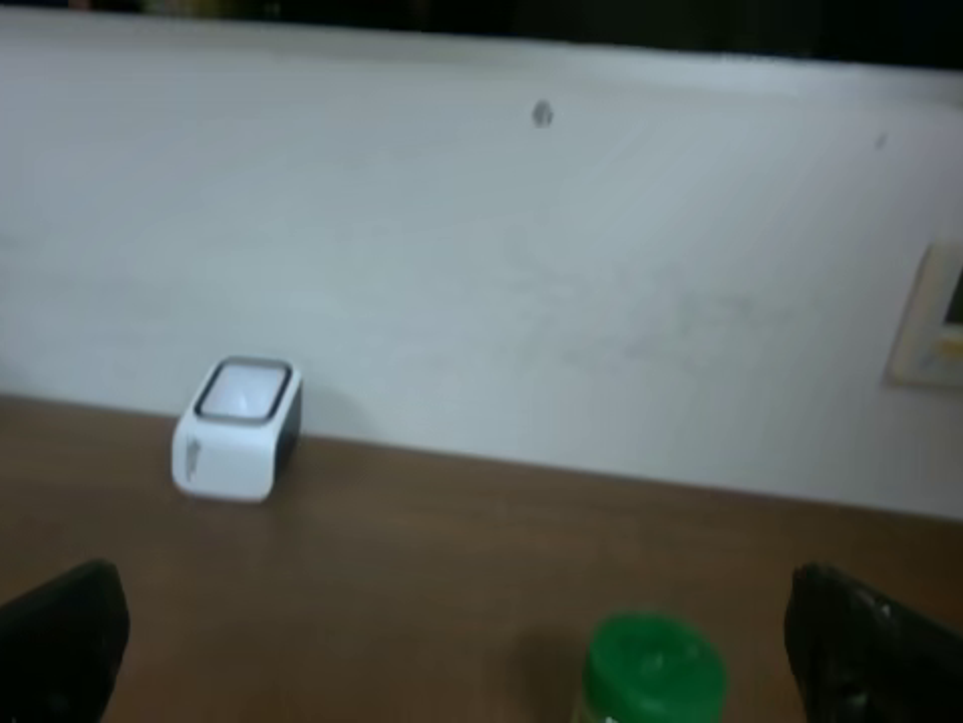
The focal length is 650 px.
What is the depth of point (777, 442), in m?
0.631
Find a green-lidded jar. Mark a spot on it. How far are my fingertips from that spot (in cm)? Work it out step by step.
Where the fingertips would meet: pixel (446, 598), depth ≈ 9.5 cm
Green-lidded jar: pixel (657, 669), depth ≈ 30.7 cm
Ahead = object depth - fingertip depth = 30.7 - 9.5 = 21.2 cm
Right of the fingertips ≈ 10.0 cm
Down from the fingertips ≈ 11.3 cm
Distance = √(ahead² + right² + down²) = √(21.2² + 10.0² + 11.3²) = 26.0 cm
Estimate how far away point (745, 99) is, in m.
0.531
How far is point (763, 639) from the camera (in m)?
0.455
